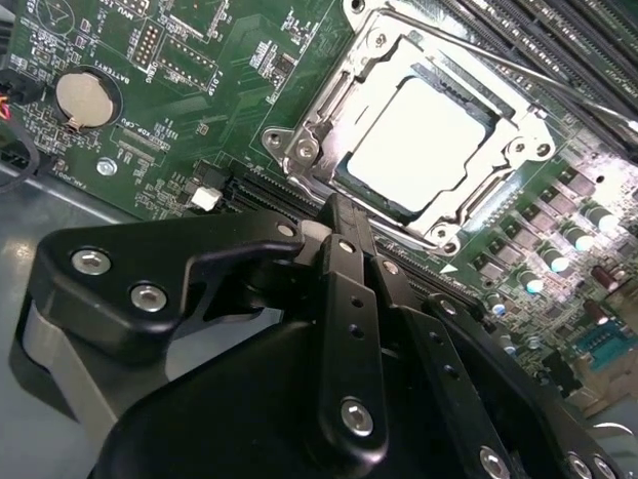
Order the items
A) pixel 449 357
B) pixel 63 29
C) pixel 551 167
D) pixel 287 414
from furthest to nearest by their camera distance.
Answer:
1. pixel 551 167
2. pixel 63 29
3. pixel 449 357
4. pixel 287 414

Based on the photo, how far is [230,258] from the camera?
0.307 ft

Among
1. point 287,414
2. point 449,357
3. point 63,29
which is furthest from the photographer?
point 63,29

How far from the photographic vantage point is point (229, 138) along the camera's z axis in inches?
6.40

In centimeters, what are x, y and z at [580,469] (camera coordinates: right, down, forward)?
(4.9, 4.3, 7.6)

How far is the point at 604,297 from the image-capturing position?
21.1 centimetres

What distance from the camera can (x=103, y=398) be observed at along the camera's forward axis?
62 millimetres

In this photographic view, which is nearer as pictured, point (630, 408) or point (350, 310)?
point (350, 310)

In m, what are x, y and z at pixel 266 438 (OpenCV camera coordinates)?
(-0.008, 0.030, 0.061)

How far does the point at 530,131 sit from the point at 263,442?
0.156m

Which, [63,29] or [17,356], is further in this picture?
[63,29]

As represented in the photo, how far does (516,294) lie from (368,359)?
0.161 metres

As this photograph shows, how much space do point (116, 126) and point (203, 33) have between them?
51 mm

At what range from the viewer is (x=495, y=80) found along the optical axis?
0.152m

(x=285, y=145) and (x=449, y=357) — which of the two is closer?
(x=449, y=357)

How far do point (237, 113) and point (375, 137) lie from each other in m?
0.055

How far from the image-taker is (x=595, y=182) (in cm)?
17.7

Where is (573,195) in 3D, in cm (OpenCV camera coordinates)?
(11.2, -1.9, 17.8)

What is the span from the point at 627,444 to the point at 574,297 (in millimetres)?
70

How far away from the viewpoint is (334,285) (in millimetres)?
94

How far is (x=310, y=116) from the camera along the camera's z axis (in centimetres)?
15.4

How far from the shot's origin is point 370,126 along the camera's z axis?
0.154 metres

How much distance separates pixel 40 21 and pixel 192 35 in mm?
52
